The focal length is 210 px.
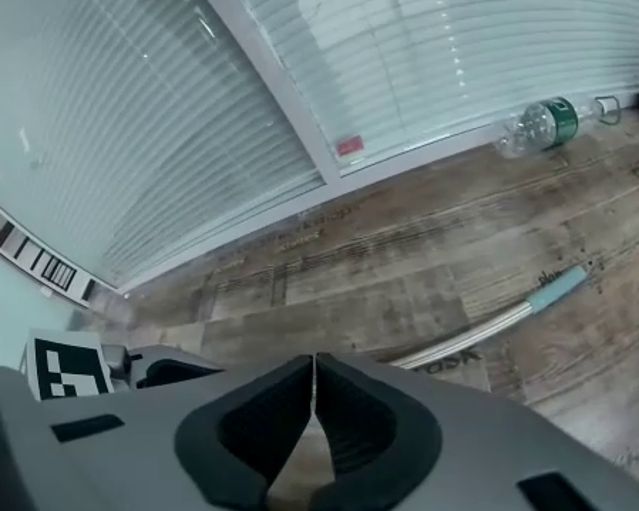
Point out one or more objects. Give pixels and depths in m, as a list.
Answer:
- handle (488,330): 0.211 m

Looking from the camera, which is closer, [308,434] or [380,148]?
[308,434]

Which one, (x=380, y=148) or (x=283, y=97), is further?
(x=380, y=148)

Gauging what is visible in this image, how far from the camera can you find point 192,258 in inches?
23.36

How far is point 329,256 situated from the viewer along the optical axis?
14.92 inches

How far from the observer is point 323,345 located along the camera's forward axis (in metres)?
0.299

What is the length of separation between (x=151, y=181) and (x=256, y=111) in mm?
310

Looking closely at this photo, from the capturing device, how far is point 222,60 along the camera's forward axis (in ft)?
0.834

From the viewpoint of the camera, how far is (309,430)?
241 mm

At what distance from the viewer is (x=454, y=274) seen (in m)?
0.264

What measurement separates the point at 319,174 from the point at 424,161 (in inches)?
8.54

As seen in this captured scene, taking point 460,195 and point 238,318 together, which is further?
point 238,318

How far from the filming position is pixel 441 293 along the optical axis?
0.261 meters

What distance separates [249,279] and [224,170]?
0.246 meters

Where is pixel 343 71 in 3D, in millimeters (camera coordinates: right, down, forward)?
(40, -298, 283)

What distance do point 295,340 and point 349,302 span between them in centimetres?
10.3

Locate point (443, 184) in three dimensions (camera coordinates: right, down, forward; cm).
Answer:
(22.3, -12.7, 34.5)

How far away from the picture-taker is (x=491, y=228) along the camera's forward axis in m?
0.266
